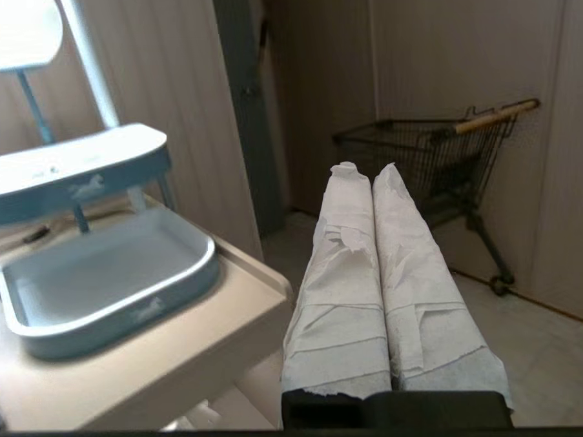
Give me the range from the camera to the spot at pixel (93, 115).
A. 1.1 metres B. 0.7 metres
A
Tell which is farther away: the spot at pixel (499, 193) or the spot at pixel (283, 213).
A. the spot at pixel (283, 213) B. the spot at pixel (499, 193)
A
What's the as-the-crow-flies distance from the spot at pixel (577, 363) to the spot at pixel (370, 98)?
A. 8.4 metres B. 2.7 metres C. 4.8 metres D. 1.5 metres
D
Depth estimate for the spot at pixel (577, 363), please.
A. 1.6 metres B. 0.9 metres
A
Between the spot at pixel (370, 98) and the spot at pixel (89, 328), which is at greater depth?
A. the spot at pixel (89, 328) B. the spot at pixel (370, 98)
B
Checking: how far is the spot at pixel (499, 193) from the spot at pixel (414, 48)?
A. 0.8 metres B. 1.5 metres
A
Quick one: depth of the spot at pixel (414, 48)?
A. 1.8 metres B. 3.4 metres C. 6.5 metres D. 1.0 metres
A
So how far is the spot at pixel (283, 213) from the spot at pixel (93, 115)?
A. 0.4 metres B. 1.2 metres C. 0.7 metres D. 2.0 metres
D
